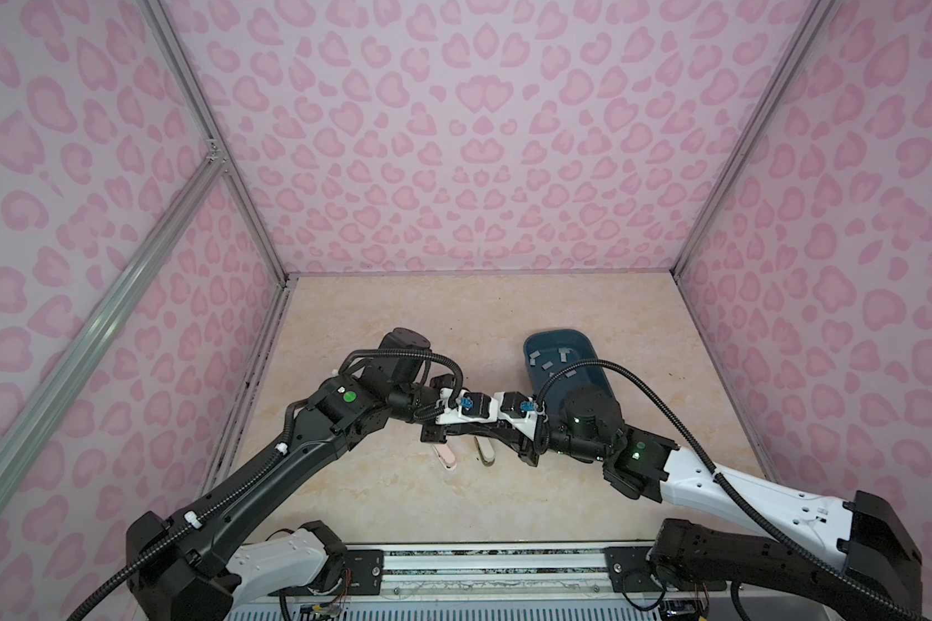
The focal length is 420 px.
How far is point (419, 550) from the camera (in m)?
0.779
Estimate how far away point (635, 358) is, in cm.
104.3
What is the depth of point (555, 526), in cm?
80.1
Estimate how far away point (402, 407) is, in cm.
58.6
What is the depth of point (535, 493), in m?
0.839
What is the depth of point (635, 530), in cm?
79.8
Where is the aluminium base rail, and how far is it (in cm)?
(636, 573), 74.1 cm
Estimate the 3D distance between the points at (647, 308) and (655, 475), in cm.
69.8
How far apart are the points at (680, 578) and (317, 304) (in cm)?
101.5
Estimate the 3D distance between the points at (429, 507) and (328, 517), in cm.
19.9
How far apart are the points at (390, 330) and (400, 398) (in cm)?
53.4
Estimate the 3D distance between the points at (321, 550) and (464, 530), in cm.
28.6
